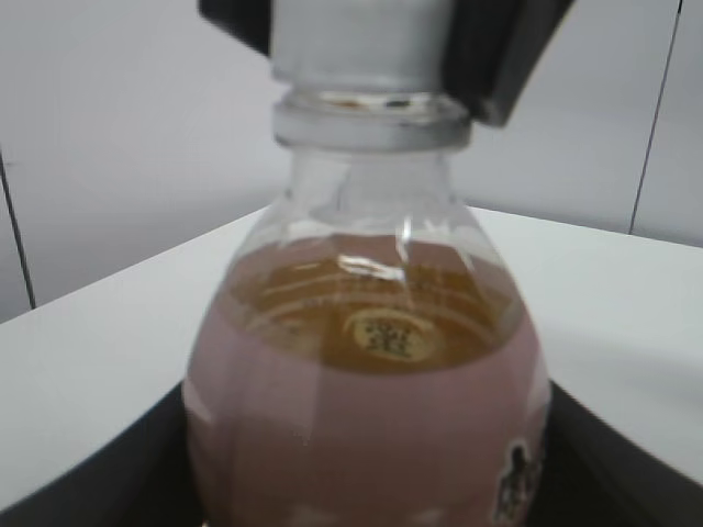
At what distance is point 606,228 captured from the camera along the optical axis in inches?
24.21

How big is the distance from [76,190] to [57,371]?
0.225 meters

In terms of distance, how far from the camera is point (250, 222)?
0.627 metres

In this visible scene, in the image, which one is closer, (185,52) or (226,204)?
(185,52)

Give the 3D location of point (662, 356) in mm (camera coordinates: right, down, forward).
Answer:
(217, 77, 380)

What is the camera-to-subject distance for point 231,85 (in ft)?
2.113

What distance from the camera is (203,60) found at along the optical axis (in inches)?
23.89

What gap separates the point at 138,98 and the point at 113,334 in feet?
0.880

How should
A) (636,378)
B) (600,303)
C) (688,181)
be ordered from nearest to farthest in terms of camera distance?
(636,378) → (600,303) → (688,181)

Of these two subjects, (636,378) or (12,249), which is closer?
(636,378)

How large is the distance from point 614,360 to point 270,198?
1.597 feet

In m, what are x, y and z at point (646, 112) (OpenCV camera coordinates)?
(0.301, -0.136, 0.557)

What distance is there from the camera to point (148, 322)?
421mm

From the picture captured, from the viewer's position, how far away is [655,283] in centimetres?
48.4

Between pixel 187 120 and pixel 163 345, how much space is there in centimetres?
30.8

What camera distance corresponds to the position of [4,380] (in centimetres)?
35.3

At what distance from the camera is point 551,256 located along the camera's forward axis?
0.539 metres
